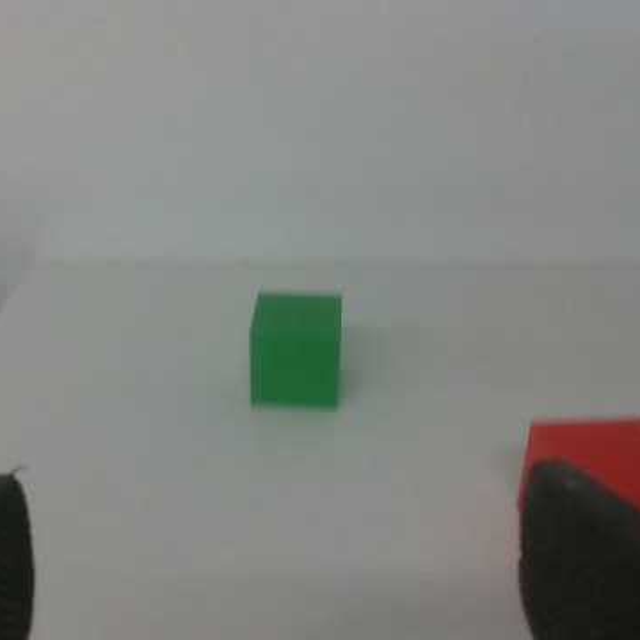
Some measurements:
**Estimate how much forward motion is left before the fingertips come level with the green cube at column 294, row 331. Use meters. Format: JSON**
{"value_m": 0.323}

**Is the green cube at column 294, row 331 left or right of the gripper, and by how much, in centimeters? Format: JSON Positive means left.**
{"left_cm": -2.2}

